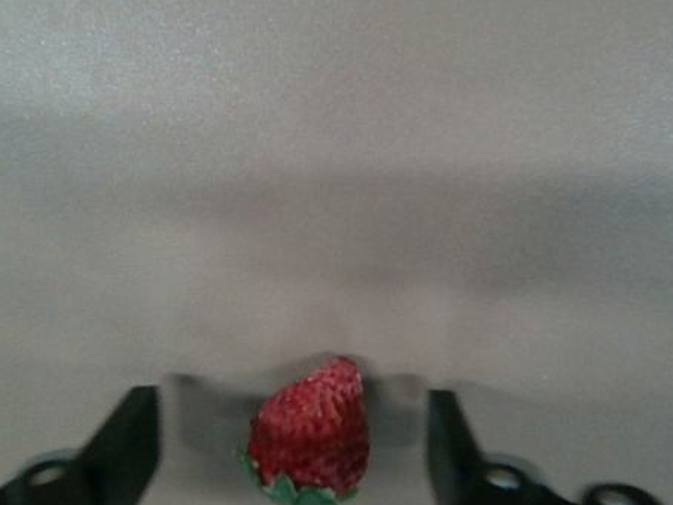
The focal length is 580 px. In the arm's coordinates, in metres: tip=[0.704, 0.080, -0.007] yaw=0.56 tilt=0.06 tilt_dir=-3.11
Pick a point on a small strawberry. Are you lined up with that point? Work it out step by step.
Small strawberry: pixel (304, 456)
Going straight down, the gripper lands at: (297, 411)
Offset right in the image ≈ 0.004 m
Offset up in the image ≈ 0.000 m
Image right, in the arm's axes = (cos(yaw), sin(yaw)) = (cos(0.56), sin(0.56)) = (0.847, 0.531)
Image up, in the arm's axes = (-sin(yaw), cos(yaw)) = (-0.531, 0.847)
Move = offset right × image right + offset up × image up = 0.004 × (0.847, 0.531) + 0.000 × (-0.531, 0.847) = (0.003, 0.002) m
New position = tip + move = (0.704, 0.080) + (0.003, 0.002) = (0.707, 0.082) m
Length of the move = √(0.003² + 0.002²) = 0.004 m
Lined up (within 0.02 m)? 0.004 < 0.02, so yes
